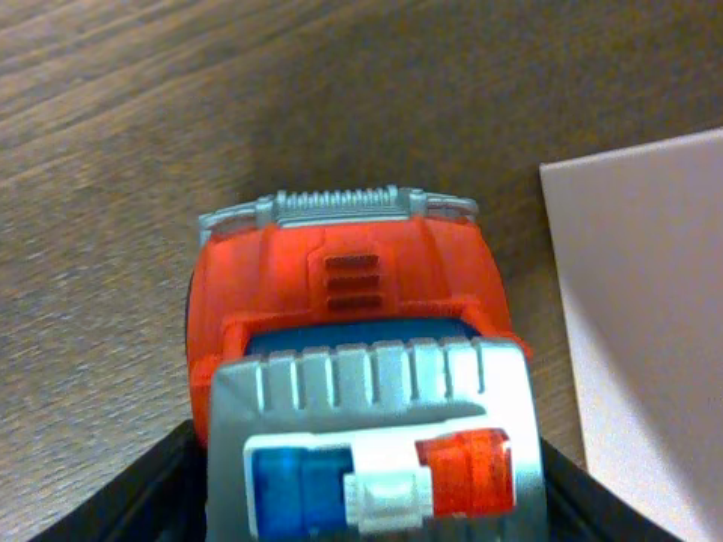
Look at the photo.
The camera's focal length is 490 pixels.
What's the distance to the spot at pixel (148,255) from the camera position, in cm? That's 11.9 cm.
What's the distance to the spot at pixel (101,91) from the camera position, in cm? That's 11.4 cm.
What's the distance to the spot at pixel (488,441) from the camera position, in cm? That's 6.5 cm.
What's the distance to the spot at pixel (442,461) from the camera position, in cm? That's 6.3 cm.
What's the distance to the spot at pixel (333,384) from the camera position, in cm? That's 6.4 cm.
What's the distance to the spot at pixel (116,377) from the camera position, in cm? That's 12.2 cm.
